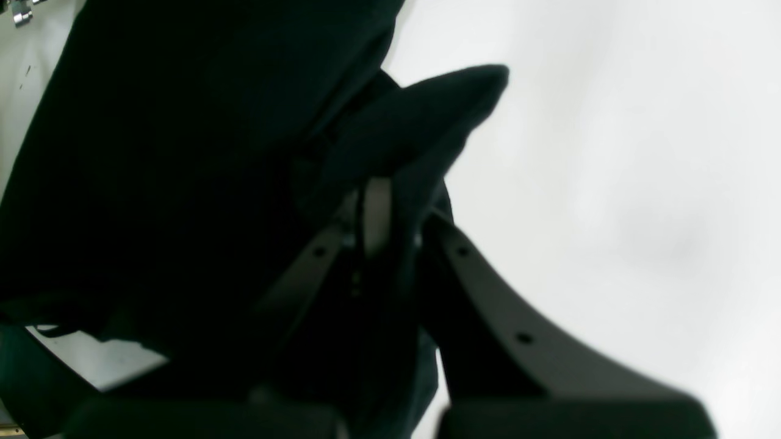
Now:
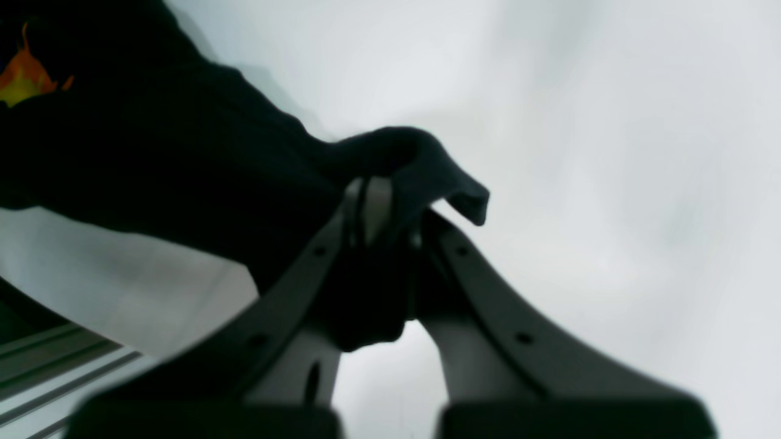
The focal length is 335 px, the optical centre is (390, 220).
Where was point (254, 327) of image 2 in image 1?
on the gripper
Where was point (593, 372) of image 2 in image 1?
on the gripper
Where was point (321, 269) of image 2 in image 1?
on the gripper
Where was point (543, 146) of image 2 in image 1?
[630, 267]
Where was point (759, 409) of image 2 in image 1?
out of view
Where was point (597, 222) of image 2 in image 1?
[691, 352]
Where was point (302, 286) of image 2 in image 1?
on the gripper
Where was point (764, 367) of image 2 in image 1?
out of view
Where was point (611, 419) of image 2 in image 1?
on the gripper
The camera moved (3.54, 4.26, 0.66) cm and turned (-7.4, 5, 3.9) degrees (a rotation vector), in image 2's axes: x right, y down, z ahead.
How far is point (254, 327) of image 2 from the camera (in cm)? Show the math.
Same point in image 1: it moves with the camera, so can't triangulate
Estimated depth ≈ 6.2 cm
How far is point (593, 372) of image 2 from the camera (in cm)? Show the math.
Same point in image 1: it moves with the camera, so can't triangulate
Estimated depth ≈ 5.1 cm
